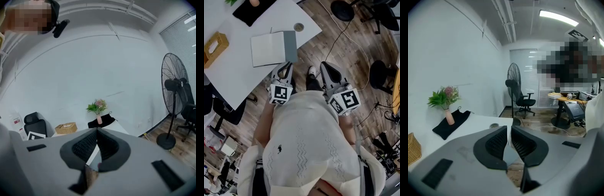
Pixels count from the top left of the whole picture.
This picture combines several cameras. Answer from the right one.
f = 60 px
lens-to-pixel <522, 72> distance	196 cm
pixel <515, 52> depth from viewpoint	183 cm
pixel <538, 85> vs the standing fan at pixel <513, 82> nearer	the standing fan at pixel <513, 82>
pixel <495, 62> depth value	141 cm
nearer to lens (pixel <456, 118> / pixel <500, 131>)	pixel <500, 131>
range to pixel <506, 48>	183 cm
